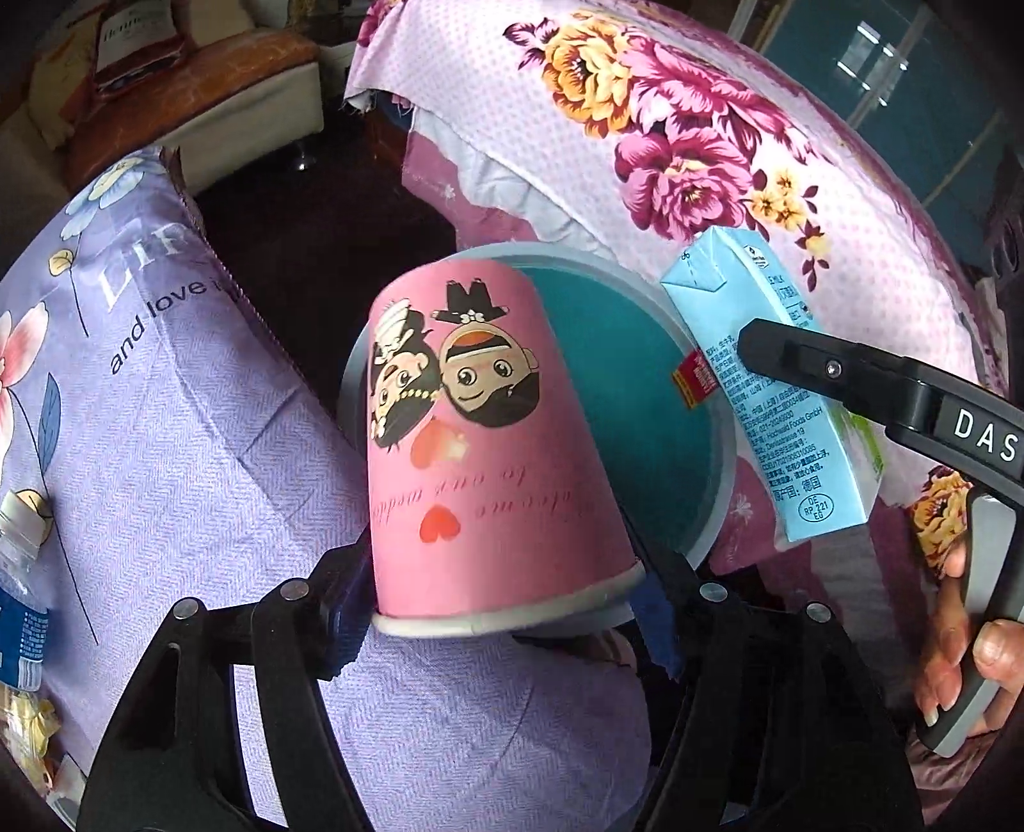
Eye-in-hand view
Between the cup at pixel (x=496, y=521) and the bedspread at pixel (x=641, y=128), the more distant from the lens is the bedspread.
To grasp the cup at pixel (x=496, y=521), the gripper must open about 0.05 m.
